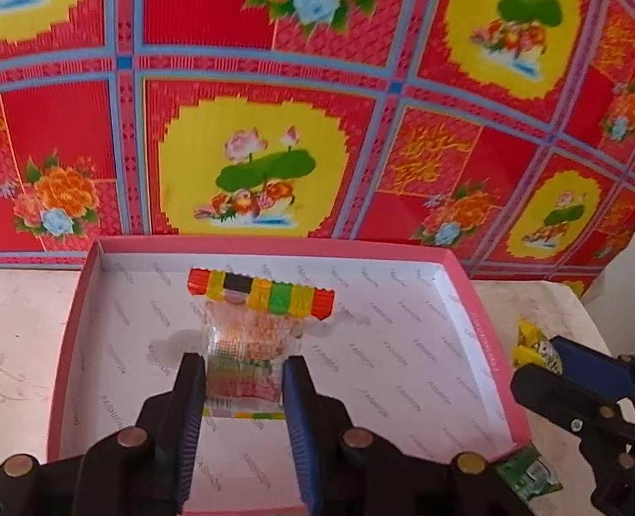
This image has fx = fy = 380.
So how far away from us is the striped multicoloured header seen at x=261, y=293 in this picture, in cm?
12.6 cm

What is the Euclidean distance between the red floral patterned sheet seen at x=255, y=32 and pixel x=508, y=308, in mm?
314 mm

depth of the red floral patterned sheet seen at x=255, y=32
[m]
0.160 m

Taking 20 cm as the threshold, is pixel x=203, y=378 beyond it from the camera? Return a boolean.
False

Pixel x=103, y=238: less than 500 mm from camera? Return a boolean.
True

